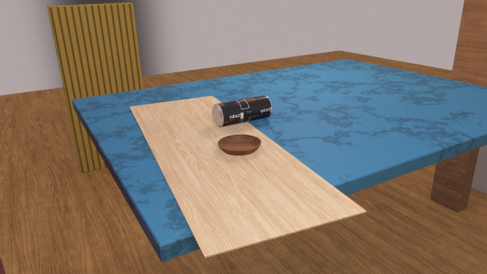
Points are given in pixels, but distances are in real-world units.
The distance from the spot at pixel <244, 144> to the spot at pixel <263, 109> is 14.7 centimetres.
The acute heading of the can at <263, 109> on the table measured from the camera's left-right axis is 29°.
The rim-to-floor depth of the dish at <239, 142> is 1.1 centimetres.
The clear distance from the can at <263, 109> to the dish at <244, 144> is 6.9 centimetres.
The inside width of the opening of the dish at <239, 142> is 8.0 centimetres.
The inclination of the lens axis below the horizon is 21°.
